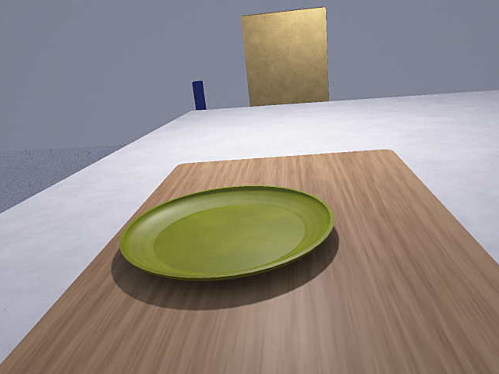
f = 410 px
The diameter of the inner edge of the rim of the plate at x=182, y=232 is 9 inches.
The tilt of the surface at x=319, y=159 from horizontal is 0°.
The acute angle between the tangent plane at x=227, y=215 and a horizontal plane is 0°.
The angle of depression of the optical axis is 19°.
